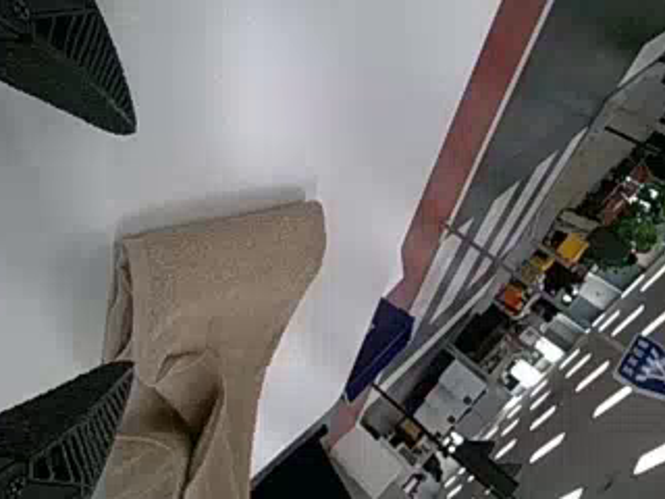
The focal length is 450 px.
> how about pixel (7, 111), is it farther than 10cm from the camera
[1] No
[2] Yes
2
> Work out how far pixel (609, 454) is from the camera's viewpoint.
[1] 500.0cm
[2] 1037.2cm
1
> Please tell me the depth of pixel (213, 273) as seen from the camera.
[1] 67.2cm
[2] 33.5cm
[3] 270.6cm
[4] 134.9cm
2
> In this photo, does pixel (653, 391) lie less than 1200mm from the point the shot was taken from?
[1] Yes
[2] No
2
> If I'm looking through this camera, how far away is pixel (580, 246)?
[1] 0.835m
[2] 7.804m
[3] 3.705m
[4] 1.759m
2
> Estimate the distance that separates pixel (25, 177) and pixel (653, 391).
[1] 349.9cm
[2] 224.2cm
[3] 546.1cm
1
